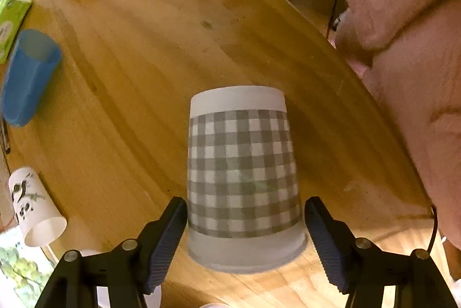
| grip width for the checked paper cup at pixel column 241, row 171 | 5.3 centimeters. |
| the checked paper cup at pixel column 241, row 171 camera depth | 8.7 centimeters. |
